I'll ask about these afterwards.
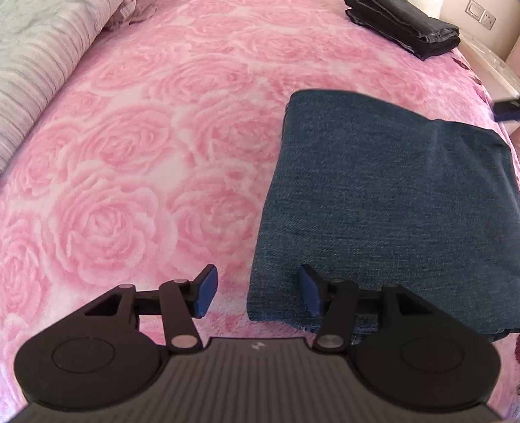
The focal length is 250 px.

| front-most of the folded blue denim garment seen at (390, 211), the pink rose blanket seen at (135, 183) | The folded blue denim garment. |
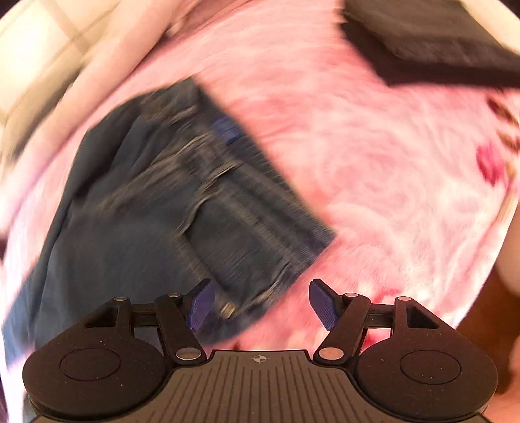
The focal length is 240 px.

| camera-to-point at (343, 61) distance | 26.9 cm. |
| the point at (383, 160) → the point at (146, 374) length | 23.3 cm. |
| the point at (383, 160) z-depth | 19.8 cm. |
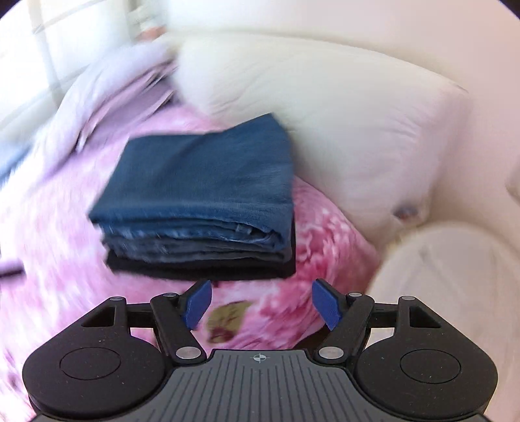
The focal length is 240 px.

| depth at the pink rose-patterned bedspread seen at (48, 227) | 50.1 cm. |
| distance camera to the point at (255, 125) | 41.1 cm. |
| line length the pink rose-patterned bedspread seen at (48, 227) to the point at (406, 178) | 86.4 cm. |
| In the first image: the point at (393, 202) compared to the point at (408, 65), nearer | The point at (393, 202). |
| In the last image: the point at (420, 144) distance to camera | 31.2 cm. |
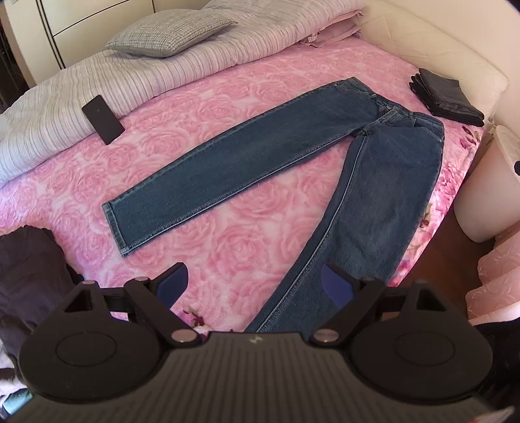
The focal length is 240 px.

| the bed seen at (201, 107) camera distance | 65.7 cm. |
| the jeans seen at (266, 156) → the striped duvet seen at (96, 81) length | 64.2 cm. |
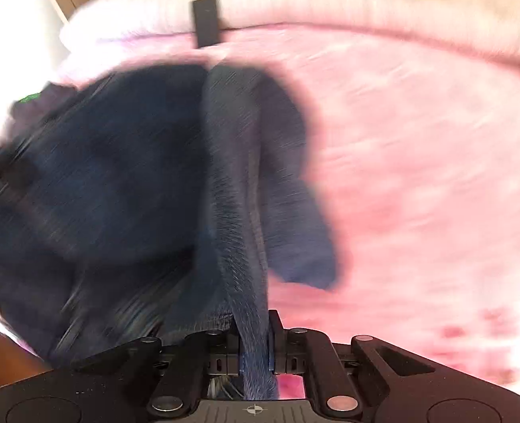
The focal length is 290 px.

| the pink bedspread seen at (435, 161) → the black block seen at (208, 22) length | 61.0 cm. |
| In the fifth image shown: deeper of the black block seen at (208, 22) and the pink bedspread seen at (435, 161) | The black block. |
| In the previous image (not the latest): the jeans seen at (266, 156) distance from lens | 55.2 cm. |
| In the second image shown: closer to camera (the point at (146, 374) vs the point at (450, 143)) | The point at (146, 374). |
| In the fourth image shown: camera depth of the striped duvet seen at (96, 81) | 60.5 cm. |
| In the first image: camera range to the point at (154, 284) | 17.5 cm. |
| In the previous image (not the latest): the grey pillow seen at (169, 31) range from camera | 60.3 cm. |
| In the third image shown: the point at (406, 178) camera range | 36.3 cm. |
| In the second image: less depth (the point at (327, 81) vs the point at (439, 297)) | The point at (439, 297). |
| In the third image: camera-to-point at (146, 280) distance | 36.9 cm. |
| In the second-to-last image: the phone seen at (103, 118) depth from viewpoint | 58.5 cm. |
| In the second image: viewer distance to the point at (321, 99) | 25.0 cm. |
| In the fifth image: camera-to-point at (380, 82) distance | 50.3 cm. |
